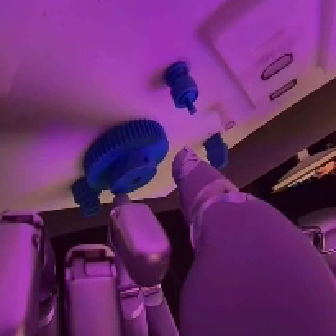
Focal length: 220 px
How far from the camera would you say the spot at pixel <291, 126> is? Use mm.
301 mm
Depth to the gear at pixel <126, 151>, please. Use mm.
138 mm
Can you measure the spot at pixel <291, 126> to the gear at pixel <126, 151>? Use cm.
26.8 cm
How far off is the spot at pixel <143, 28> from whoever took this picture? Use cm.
8.5 cm
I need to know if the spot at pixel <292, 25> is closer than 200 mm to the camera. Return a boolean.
true
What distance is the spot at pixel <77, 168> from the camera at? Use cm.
14.9 cm
